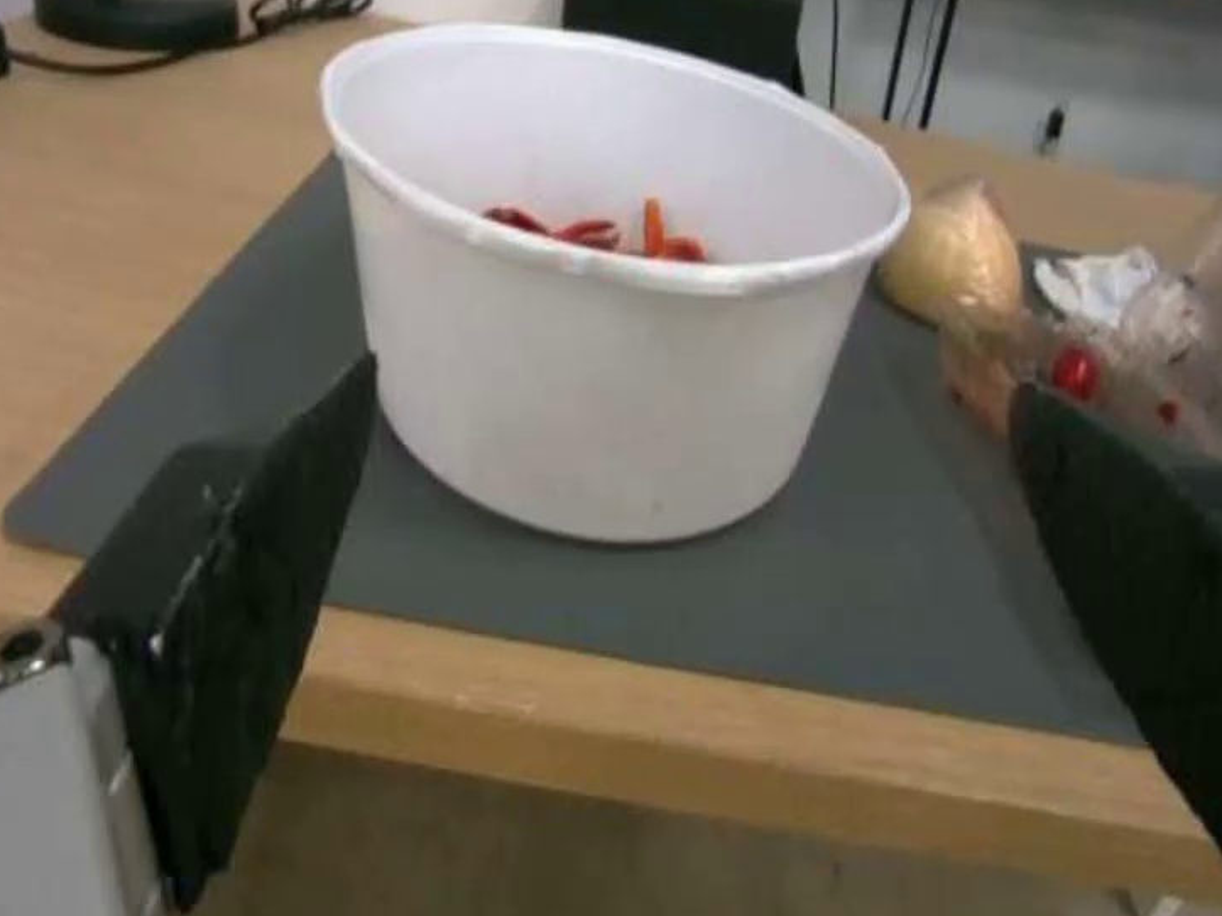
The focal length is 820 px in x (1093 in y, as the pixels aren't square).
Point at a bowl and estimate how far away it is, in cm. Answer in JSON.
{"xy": [611, 269], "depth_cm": 22.5}
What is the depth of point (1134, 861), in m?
0.25
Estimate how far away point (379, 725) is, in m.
0.25
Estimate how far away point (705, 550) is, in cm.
29.7
